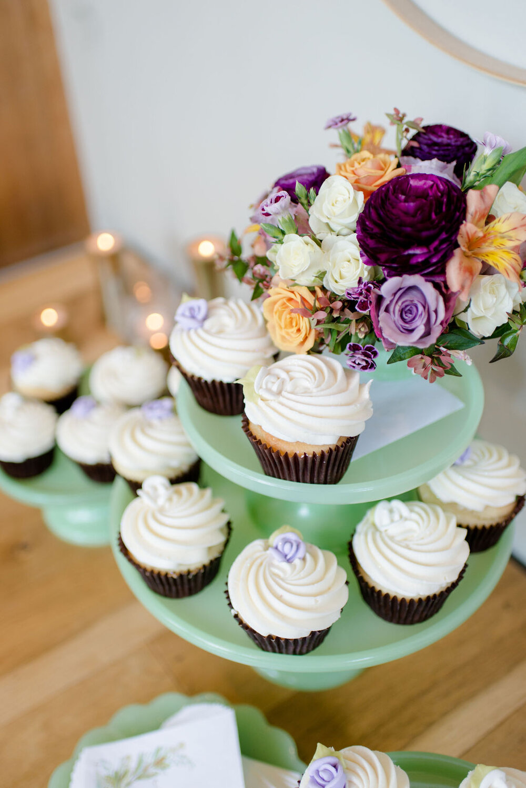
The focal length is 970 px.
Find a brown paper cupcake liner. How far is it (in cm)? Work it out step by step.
Position in the image: (304, 462)
Edges: (253, 449), (346, 468)
Span in pixels = √((346 − 253)² + (468 − 449)²) = 95 px
Physical span ≈ 6.1 cm
Distance from the camera = focal length × physical span / span in pixels = 970 × 6.1 / 95 = 62.3 cm
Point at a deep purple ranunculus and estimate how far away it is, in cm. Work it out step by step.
Position in the image: (412, 225)
Edges: (367, 264), (457, 186)
Span in pixels = √((457 − 367)² + (264 − 186)²) = 119 px
Physical span ≈ 6.6 cm
Distance from the camera = focal length × physical span / span in pixels = 970 × 6.6 / 119 = 53.8 cm
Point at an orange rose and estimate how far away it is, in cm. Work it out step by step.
Position in the image: (368, 171)
Edges: (336, 172), (403, 169)
Span in pixels = √((403 − 336)² + (172 − 169)²) = 67 px
Physical span ≈ 4.1 cm
Distance from the camera = focal length × physical span / span in pixels = 970 × 4.1 / 67 = 59.4 cm
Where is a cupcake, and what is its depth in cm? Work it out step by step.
Position in the image: (305, 417)
Edges: (301, 355), (312, 483)
Span in pixels = √((312 − 301)² + (483 − 355)²) = 128 px
Physical span ≈ 8.0 cm
Distance from the camera = focal length × physical span / span in pixels = 970 × 8.0 / 128 = 60.6 cm
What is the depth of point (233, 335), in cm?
67.6
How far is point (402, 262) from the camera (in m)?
0.542
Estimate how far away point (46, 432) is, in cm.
85.9
